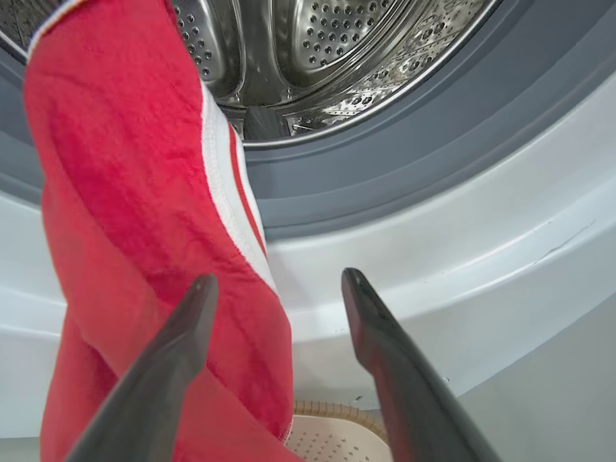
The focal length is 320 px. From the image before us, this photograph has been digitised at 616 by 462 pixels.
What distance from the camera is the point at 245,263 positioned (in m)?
0.13

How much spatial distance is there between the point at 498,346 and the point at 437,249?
0.16 metres

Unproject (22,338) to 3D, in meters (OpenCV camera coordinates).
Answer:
(-0.146, 0.056, 0.146)

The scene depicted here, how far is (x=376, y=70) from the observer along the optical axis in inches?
15.39

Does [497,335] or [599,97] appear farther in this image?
[497,335]

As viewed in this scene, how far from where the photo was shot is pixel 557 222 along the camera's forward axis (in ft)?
0.55

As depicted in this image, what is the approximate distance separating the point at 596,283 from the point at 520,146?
144 millimetres

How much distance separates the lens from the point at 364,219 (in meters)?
0.15

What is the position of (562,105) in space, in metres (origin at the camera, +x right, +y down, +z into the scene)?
(0.099, -0.049, 0.122)

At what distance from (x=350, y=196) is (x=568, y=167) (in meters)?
0.10

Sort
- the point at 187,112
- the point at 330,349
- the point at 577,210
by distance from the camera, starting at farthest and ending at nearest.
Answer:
1. the point at 330,349
2. the point at 577,210
3. the point at 187,112

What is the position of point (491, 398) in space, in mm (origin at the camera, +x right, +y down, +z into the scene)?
(240, 219, 417)

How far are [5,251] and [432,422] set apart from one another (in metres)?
0.17

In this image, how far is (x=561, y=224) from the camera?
0.545 feet

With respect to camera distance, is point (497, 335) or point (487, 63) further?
point (497, 335)

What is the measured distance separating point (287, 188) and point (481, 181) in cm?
9.1

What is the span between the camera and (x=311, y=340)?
0.649 ft

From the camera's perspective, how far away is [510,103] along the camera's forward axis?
0.400 feet

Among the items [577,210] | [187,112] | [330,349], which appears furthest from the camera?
[330,349]

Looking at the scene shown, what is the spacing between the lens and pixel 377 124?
16.5 centimetres

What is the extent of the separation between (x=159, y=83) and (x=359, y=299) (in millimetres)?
110

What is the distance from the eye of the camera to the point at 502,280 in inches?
7.20

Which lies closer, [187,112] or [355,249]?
[187,112]
